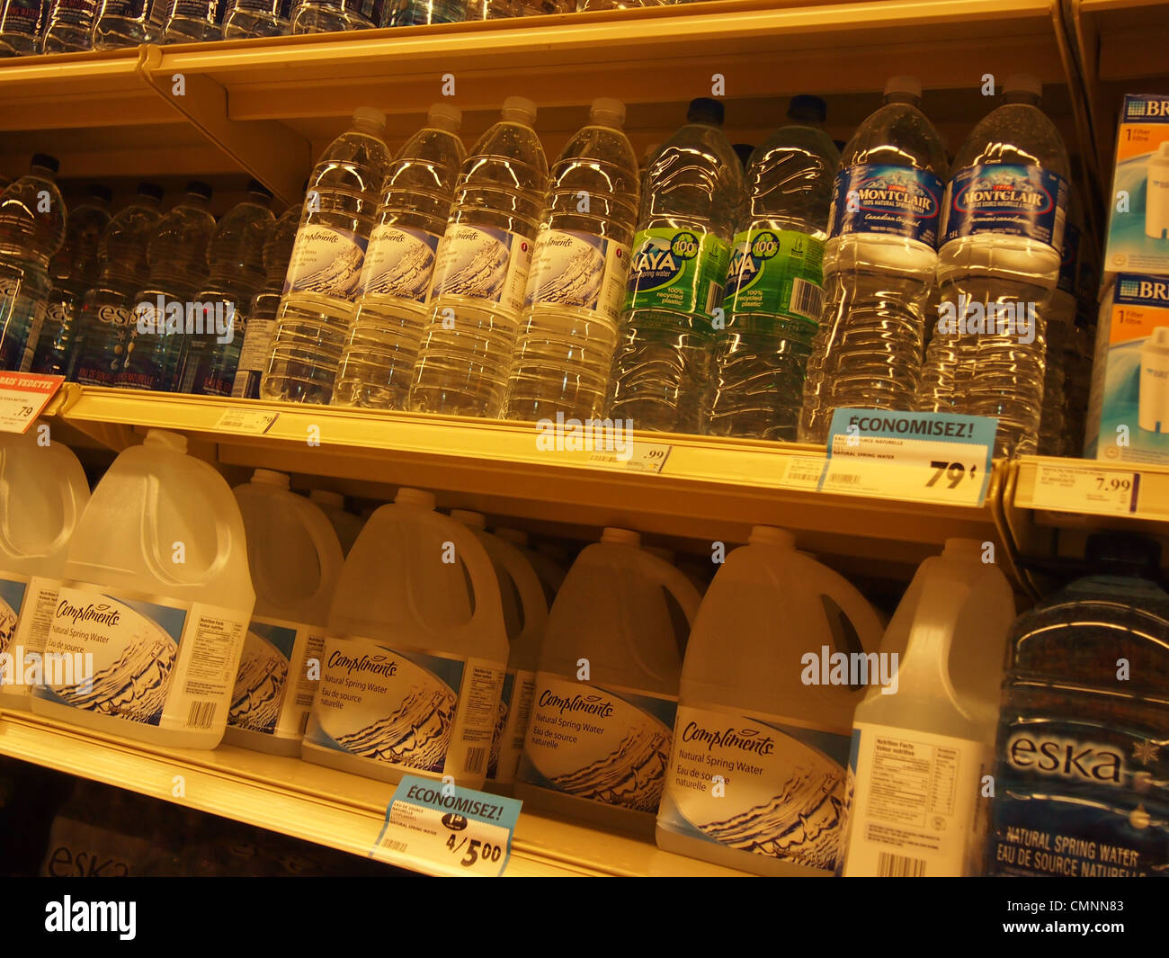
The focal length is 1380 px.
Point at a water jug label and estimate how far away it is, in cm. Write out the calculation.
Location: (145, 658)
Opposite edges: (49, 638), (234, 675)
Span in the image = sqrt((234 - 49)^2 + (675 - 638)^2) = 189 px
Physical span: about 17.0 cm
Depth = focal length * physical span / span in the image = 1380 * 17.0 / 189 = 124.1 cm
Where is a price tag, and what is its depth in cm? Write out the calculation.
Location: (910, 456)
Opposite edges: (828, 452), (989, 459)
Span in the image = sqrt((989 - 828)^2 + (459 - 452)^2) = 161 px
Physical span: about 11.3 cm
Depth = focal length * physical span / span in the image = 1380 * 11.3 / 161 = 96.9 cm
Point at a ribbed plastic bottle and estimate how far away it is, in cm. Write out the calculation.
Location: (998, 268)
Opposite edges: (994, 454), (1020, 75)
Span in the image = sqrt((1020 - 994)^2 + (454 - 75)^2) = 380 px
Physical span: about 29.7 cm
Depth = focal length * physical span / span in the image = 1380 * 29.7 / 380 = 107.9 cm
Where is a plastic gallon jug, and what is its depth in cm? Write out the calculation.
Location: (767, 713)
Opposite edges: (744, 868), (790, 533)
Span in the image = sqrt((790 - 744)^2 + (868 - 533)^2) = 338 px
Physical span: about 27.8 cm
Depth = focal length * physical span / span in the image = 1380 * 27.8 / 338 = 113.5 cm
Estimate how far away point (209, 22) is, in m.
1.53
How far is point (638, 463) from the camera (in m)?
1.05
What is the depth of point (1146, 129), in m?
1.04
